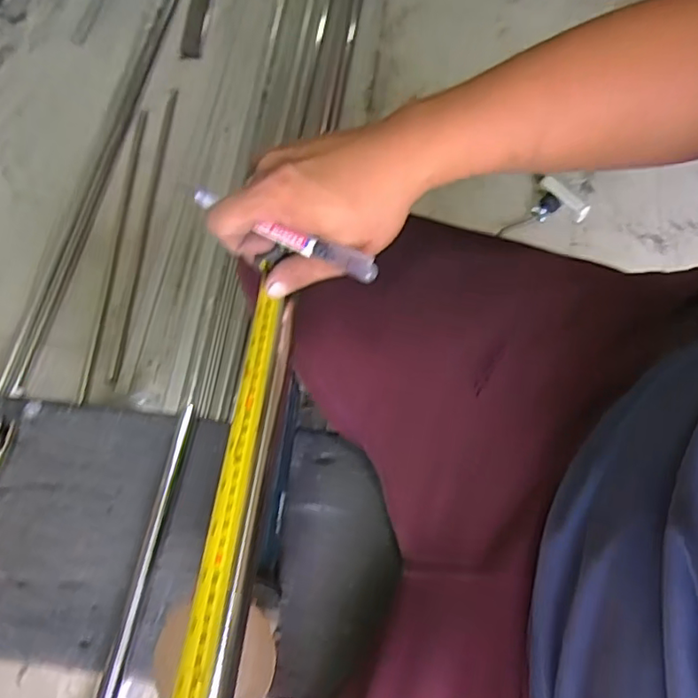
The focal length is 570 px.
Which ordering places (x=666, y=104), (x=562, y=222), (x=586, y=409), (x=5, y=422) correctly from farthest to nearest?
(x=562, y=222), (x=5, y=422), (x=586, y=409), (x=666, y=104)

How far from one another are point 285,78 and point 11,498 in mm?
991

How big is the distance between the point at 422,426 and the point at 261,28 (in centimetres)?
108.6

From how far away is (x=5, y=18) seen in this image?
4.220ft

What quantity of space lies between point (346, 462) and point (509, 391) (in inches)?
9.23

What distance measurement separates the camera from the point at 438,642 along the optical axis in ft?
1.324

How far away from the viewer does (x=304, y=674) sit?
0.518 m

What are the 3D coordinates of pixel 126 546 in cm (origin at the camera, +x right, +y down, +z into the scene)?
(-21.8, 19.4, 56.0)

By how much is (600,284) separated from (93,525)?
514 mm

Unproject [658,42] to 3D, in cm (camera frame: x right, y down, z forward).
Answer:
(17.6, -17.4, 32.5)

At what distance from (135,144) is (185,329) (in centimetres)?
44.8

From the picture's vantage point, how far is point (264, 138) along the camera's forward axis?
1265 mm

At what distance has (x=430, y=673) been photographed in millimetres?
401

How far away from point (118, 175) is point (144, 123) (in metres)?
0.123

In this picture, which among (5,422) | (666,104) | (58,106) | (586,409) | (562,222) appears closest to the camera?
(666,104)

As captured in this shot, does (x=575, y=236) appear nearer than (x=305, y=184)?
No

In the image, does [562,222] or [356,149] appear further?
[562,222]

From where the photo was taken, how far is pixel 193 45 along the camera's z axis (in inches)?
50.36

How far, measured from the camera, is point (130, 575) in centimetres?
55.1

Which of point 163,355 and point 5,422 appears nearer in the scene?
point 5,422

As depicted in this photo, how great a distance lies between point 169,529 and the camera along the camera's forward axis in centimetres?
56.3

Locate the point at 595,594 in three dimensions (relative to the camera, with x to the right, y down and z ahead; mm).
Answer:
(120, 120, 279)

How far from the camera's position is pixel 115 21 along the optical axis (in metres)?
1.268
